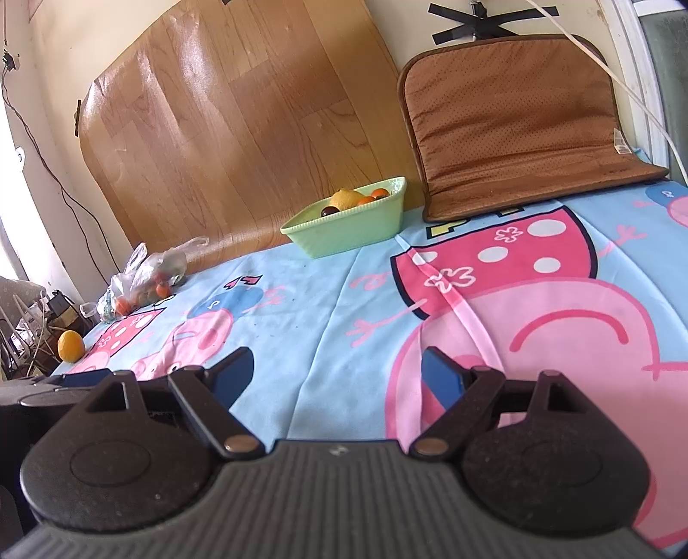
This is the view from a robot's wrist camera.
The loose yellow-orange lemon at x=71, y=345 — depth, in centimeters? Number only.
44.8

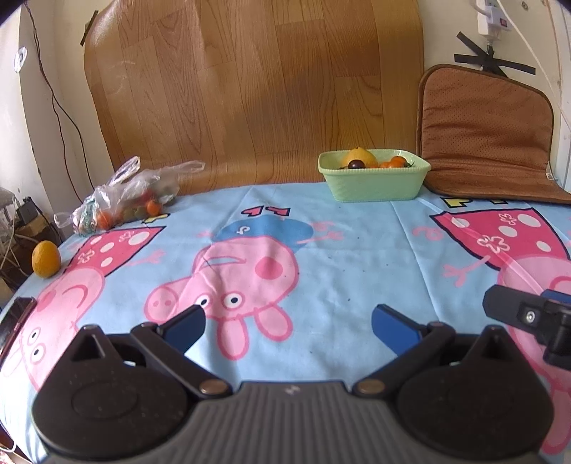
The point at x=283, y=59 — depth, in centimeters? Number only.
39.9

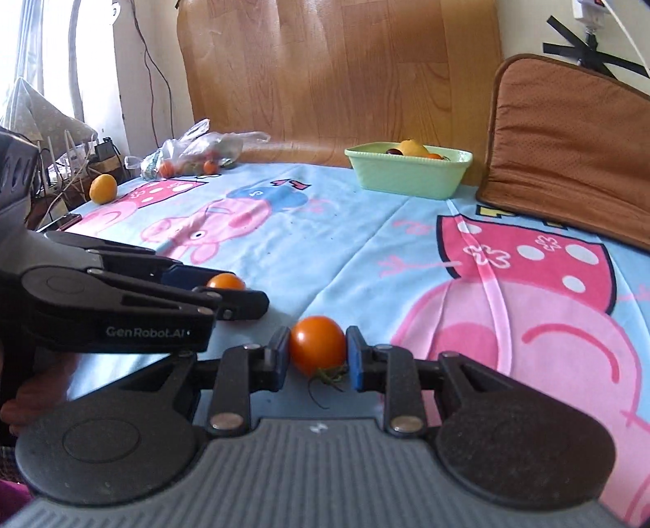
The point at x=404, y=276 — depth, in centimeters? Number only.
21.9

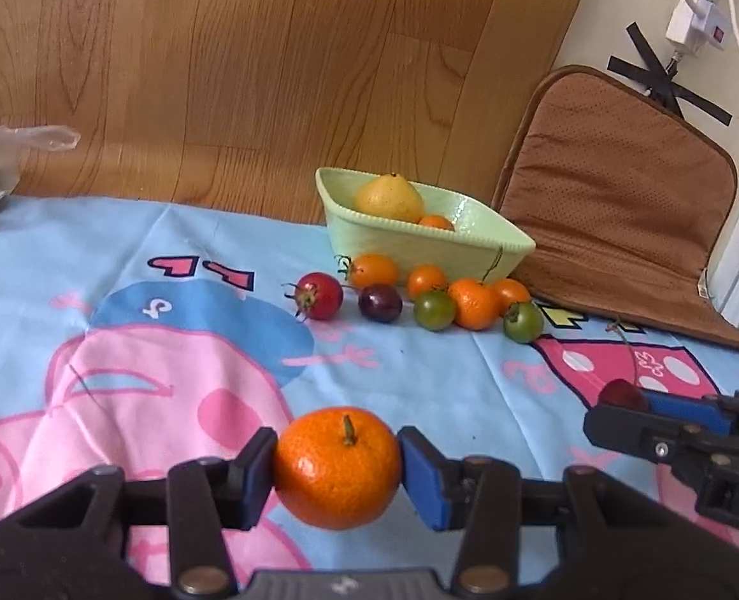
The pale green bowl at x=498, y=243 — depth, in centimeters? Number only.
34.1

